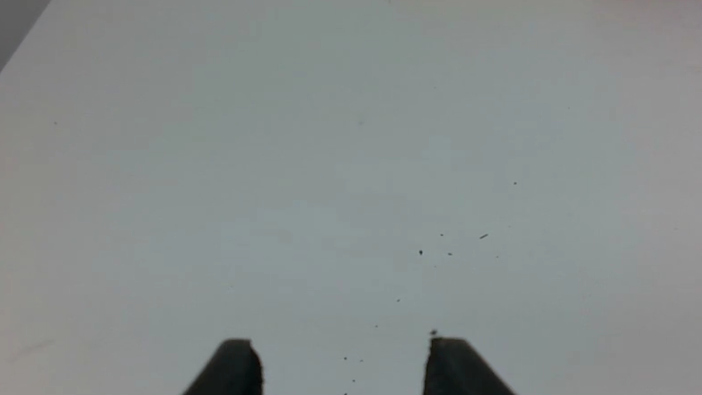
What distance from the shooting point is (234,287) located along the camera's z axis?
31.8 centimetres

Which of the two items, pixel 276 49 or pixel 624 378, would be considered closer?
pixel 624 378

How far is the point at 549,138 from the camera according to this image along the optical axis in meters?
0.353

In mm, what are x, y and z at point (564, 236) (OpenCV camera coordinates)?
(81, 15, 311)

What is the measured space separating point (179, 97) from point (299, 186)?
0.352 ft

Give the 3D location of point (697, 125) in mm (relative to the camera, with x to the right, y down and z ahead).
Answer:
(144, -30, 345)

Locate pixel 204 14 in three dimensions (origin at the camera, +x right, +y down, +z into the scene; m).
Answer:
(-0.088, -0.110, 0.485)

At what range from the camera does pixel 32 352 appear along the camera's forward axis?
1.019ft

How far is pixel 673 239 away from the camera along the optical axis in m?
0.302

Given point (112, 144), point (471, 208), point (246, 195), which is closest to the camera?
point (471, 208)

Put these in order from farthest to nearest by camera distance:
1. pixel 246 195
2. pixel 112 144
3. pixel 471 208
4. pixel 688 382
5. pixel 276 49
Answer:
1. pixel 276 49
2. pixel 112 144
3. pixel 246 195
4. pixel 471 208
5. pixel 688 382

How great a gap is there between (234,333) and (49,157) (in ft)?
0.537

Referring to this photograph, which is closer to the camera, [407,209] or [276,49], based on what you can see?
[407,209]

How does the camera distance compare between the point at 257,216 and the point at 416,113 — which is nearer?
the point at 257,216

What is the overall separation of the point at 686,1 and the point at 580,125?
0.363 feet

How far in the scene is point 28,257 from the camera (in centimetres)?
35.1

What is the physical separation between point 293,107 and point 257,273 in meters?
0.109

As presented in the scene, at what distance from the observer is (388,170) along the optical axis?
355 mm

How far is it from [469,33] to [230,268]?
185mm

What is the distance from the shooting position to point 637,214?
1.030 feet

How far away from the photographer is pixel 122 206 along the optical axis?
0.365 metres

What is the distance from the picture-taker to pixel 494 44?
41.2cm

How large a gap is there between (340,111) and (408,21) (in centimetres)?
8.2
